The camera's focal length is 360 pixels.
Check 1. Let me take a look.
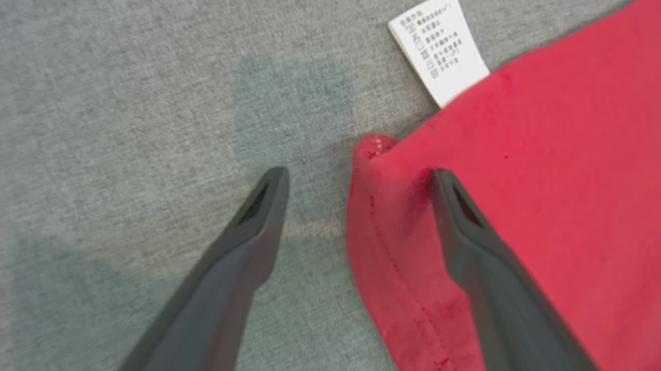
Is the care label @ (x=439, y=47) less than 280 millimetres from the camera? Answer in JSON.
{"answer": true}
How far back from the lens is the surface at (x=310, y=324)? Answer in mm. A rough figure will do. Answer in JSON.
{"answer_mm": 123}
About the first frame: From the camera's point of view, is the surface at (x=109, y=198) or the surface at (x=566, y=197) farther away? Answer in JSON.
{"answer": "surface at (x=566, y=197)"}
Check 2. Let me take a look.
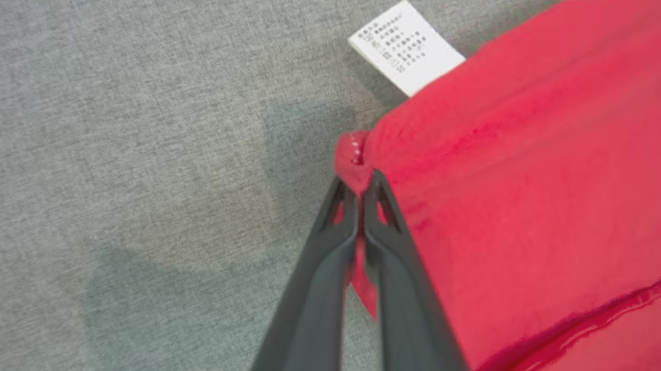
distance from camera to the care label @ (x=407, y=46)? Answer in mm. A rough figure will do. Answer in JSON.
{"answer_mm": 122}
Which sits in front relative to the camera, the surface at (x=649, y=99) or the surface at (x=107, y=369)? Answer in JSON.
{"answer": "surface at (x=107, y=369)"}
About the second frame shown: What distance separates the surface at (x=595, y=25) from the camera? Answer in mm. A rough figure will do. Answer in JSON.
{"answer_mm": 152}
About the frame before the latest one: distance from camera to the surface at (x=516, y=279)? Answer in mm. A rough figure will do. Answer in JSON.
{"answer_mm": 70}
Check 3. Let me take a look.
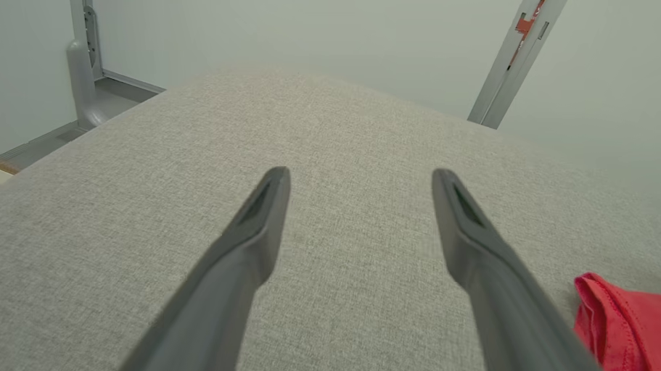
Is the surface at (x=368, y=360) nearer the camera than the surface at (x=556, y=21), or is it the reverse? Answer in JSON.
{"answer": "surface at (x=368, y=360)"}
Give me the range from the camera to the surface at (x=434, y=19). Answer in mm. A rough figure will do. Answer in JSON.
{"answer_mm": 716}
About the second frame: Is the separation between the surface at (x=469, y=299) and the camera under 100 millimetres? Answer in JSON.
{"answer": false}
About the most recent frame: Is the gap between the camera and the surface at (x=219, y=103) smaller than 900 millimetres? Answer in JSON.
{"answer": true}
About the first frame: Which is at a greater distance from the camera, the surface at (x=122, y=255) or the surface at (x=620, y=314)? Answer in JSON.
{"answer": "surface at (x=620, y=314)"}
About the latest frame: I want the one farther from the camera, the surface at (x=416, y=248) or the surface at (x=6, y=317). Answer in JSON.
{"answer": "surface at (x=416, y=248)"}
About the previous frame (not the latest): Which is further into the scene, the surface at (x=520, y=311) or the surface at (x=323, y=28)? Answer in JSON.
{"answer": "surface at (x=520, y=311)"}
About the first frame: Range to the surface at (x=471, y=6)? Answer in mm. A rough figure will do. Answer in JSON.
{"answer_mm": 117}
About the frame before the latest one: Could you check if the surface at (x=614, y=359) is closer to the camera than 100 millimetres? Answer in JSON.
{"answer": false}
